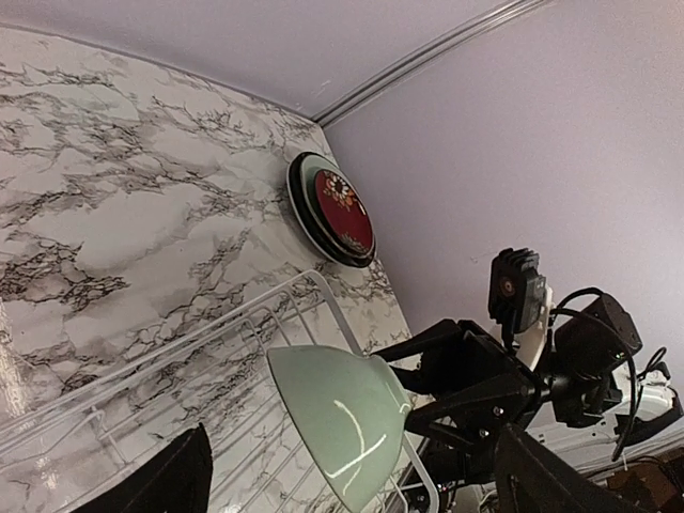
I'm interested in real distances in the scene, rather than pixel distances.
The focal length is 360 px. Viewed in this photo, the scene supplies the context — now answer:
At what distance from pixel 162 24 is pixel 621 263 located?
881 mm

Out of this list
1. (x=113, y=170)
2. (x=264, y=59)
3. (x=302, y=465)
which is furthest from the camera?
(x=264, y=59)

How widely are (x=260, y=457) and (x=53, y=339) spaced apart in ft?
0.74

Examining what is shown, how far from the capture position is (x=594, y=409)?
28.0 centimetres

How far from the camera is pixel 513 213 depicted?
2.193ft

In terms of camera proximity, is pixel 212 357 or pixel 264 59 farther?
pixel 264 59

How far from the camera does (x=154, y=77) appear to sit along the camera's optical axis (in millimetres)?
401

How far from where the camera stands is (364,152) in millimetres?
804

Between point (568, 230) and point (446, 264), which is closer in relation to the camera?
point (568, 230)

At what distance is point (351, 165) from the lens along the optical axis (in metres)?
0.82

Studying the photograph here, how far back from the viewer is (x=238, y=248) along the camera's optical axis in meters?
0.43

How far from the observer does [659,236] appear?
529 millimetres

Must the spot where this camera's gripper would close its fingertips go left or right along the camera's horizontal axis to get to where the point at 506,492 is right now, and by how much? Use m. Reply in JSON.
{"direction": "right", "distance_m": 0.043}

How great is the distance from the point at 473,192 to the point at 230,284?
52.7 cm

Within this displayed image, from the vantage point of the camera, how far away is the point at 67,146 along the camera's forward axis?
26.6 cm

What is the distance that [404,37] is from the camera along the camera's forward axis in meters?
0.64

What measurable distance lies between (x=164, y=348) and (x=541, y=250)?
664 millimetres

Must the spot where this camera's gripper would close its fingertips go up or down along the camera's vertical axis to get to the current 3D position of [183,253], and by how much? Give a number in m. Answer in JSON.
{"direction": "up", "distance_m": 0.064}

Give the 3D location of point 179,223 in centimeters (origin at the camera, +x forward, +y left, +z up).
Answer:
(36.3, 18.5, 4.3)

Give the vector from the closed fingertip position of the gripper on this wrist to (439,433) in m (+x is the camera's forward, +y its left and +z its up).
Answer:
(0.117, -0.057, -0.056)

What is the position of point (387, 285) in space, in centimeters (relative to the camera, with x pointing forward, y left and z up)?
(75.2, -8.1, -4.6)

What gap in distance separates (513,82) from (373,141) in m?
0.34

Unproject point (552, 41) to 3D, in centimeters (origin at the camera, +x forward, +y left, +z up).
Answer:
(58.1, -43.1, 47.2)

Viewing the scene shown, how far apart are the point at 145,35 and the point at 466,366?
1.820 feet

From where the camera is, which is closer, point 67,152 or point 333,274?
point 67,152

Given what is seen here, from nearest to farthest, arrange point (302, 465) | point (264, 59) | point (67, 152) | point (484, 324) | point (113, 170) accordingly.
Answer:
point (67, 152)
point (113, 170)
point (302, 465)
point (264, 59)
point (484, 324)

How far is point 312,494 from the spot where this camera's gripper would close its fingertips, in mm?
333
